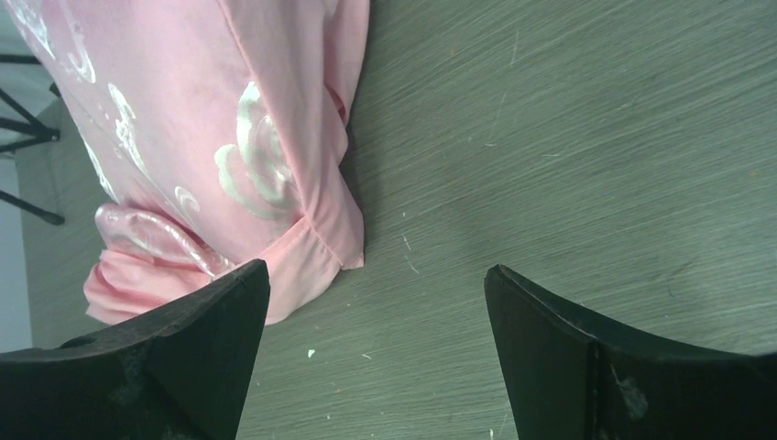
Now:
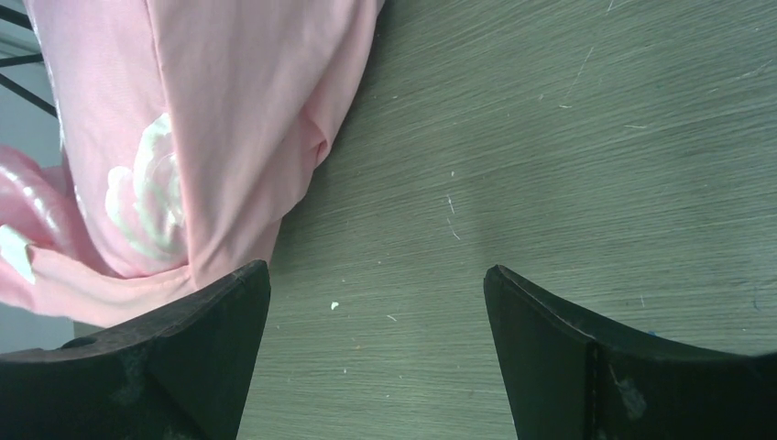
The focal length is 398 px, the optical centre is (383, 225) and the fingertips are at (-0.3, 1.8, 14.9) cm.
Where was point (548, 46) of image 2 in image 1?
[469, 96]
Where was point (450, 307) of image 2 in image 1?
[419, 337]
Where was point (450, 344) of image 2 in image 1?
[424, 372]
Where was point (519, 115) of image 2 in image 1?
[454, 156]
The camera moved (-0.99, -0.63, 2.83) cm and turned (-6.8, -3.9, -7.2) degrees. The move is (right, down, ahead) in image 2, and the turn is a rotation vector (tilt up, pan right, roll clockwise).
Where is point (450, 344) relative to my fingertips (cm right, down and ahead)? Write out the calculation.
In image 1: (424, 372)
Lens distortion: small
Corrected for the turn = (424, 372) rotated by (6.8, 3.9, 7.2) degrees = (434, 327)
Disparity in y = 327 - 344 = -17 px
Pixels from centre = 327 - 225 = 102 px
Depth = (focal length · move down - pixels from centre · move ahead) / disparity = (398 · (-0.63) - 102 · 2.83) / (-17) = (-250.74 - 288.66) / (-17) = -539.4 / (-17) = 31.7 cm
Right of the camera = (x - centre x) · depth / focal length = (450 - 383) · 31.7 / 398 = 5.3 cm
Down from the camera = (y - centre y) · depth / focal length = (344 - 225) · 31.7 / 398 = 9.5 cm
Offset = (right, down, depth) - fingertips = (5.3, 9.5, 31.7) - (-0.3, 1.8, 14.9) = (5.6, 7.7, 16.8) cm
Would closing now pinch that exact spot? no
